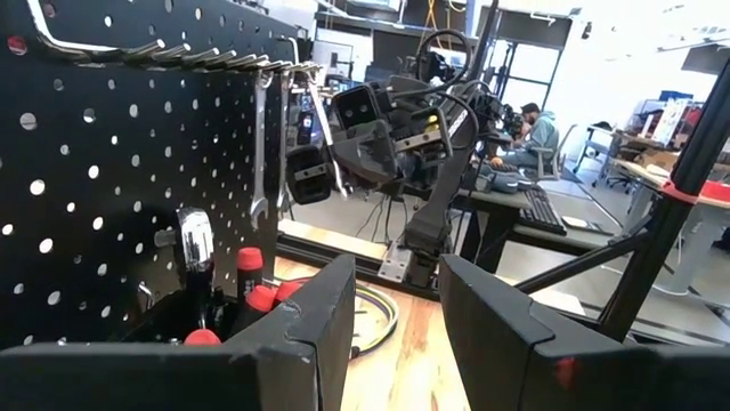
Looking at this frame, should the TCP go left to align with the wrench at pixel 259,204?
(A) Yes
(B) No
A
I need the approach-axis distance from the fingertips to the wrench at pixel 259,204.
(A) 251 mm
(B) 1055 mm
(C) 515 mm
A
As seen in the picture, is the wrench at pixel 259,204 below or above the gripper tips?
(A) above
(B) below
A
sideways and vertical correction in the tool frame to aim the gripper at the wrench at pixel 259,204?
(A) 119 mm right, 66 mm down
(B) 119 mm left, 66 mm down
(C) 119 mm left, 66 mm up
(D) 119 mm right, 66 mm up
B
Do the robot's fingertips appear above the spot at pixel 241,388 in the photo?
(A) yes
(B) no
A
